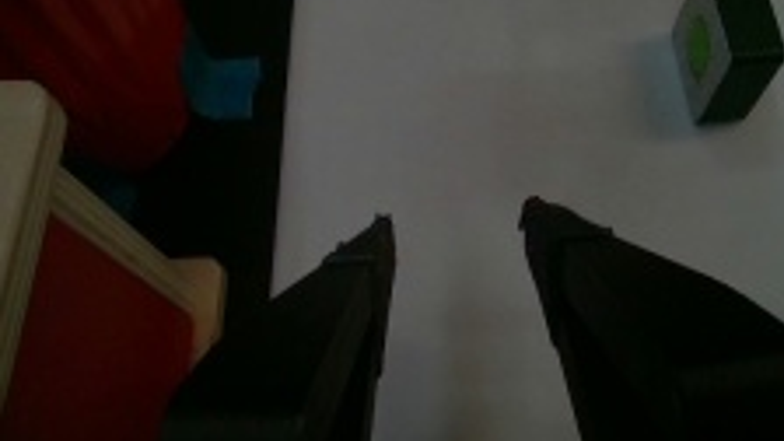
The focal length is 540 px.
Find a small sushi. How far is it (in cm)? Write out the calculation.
Pixel: (729, 36)
Endpoints: (682, 52), (777, 28)
Size in pixels = sqrt((777 - 682)^2 + (52 - 28)^2) = 98 px
True size ≈ 3.4 cm
Depth = focal length * true size / size in pixels = 540 * 3.4 / 98 = 18.7 cm
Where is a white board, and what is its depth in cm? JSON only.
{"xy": [456, 113], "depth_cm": 21.3}
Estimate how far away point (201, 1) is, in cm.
23.8
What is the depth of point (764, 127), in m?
0.206
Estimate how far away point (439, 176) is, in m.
0.205
